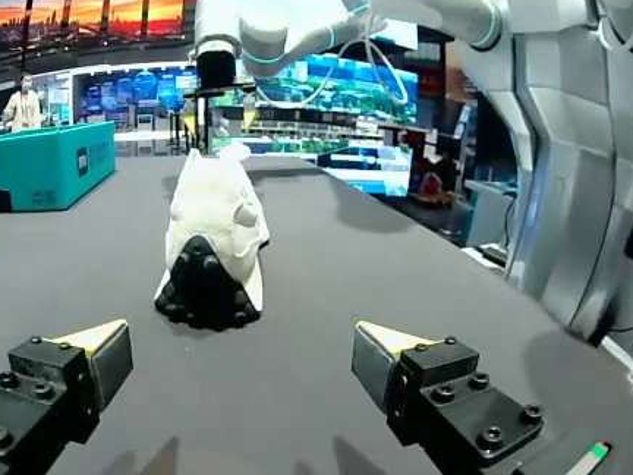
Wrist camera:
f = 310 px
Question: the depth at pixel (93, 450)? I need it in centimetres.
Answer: 10.4 cm

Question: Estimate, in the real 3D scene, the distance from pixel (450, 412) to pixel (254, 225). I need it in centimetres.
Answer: 21.1 cm

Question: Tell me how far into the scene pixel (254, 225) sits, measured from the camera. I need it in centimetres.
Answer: 24.4 cm

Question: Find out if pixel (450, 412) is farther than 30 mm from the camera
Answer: Yes

